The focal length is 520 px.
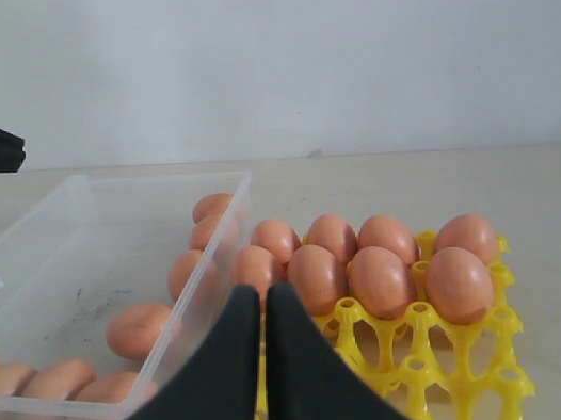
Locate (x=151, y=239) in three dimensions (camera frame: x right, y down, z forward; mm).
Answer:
(-146, 33, 597)

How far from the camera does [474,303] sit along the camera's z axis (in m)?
0.341

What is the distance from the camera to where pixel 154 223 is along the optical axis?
628mm

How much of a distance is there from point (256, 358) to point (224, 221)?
1.252 ft

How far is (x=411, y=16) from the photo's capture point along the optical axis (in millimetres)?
597

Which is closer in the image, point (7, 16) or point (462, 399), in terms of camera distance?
point (462, 399)

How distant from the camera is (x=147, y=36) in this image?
702mm

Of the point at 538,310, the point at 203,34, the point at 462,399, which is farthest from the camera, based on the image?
the point at 203,34

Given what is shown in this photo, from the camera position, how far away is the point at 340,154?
713 millimetres

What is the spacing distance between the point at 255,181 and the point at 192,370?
615 mm

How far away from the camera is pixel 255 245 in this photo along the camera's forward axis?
44.5cm

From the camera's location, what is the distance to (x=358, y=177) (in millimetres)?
647

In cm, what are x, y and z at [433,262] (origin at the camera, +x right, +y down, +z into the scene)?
(10.5, 3.6, 36.8)

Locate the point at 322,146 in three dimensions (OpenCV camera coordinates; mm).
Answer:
(58, -87, 715)

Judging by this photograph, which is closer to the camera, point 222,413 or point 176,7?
point 222,413

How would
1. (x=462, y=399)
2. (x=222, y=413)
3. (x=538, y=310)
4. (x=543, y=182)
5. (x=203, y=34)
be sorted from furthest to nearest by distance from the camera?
(x=203, y=34) > (x=543, y=182) > (x=538, y=310) > (x=462, y=399) > (x=222, y=413)

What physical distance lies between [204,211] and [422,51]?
31.6 centimetres

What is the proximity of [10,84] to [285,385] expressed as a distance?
87.4 cm

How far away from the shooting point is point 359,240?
0.426m

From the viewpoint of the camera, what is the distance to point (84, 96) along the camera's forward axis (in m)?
0.783

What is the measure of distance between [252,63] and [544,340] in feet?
1.540

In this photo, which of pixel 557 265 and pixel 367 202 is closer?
pixel 557 265

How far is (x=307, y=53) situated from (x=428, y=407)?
0.452 meters
